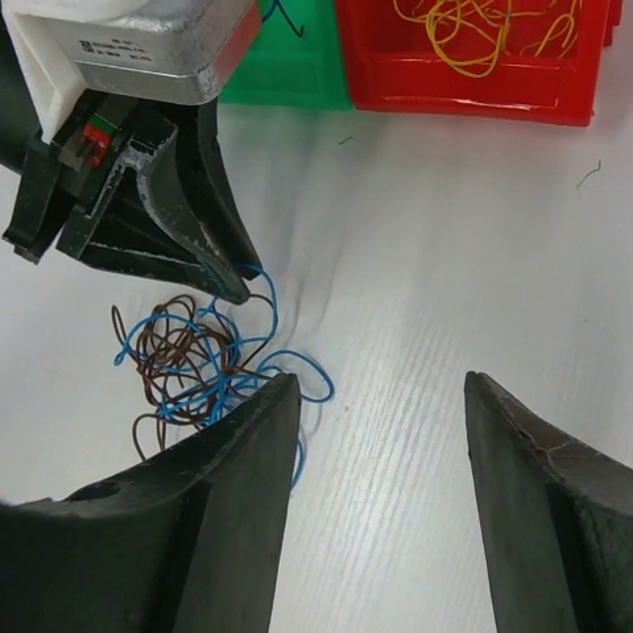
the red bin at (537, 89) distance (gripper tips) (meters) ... 0.174
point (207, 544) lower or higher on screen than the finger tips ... lower
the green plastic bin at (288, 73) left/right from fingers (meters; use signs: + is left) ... 0.049
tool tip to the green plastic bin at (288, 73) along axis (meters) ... 0.206
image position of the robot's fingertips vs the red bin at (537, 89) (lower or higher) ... lower
